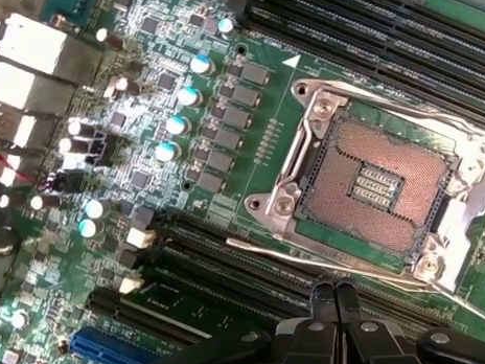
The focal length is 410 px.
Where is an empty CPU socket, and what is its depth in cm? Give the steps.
Pixel: (372, 174)
Edge pixels: (313, 162), (435, 210)
Span in the image = sqrt((435 - 313)^2 + (210 - 162)^2) = 131 px
Real span: about 5.8 cm
Distance from the camera = focal length * real span / span in the image = 410 * 5.8 / 131 = 18.2 cm
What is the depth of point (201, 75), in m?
0.183
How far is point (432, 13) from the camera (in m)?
0.180
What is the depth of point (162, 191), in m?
0.189
